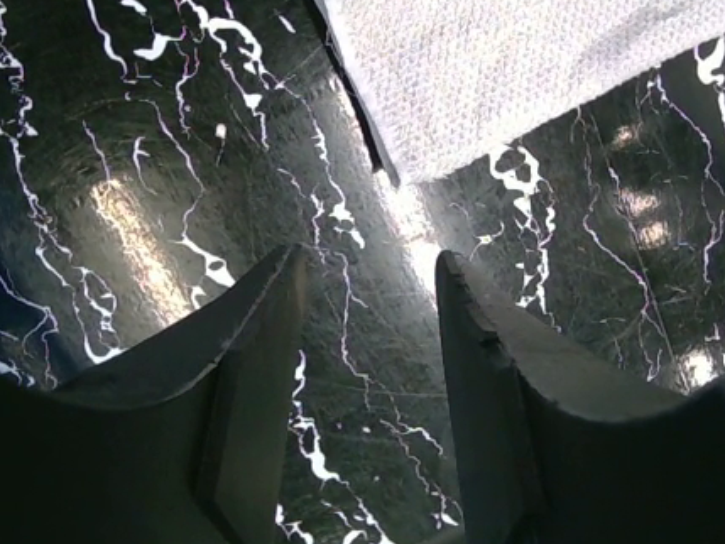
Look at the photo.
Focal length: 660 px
Operator check: the towel at x=489, y=0 left or right of TCP? Tell me briefly.
Right, judging by the image.

What depth does the camera see the towel at x=489, y=0 at? Tell me briefly.
Estimated at 314 millimetres.

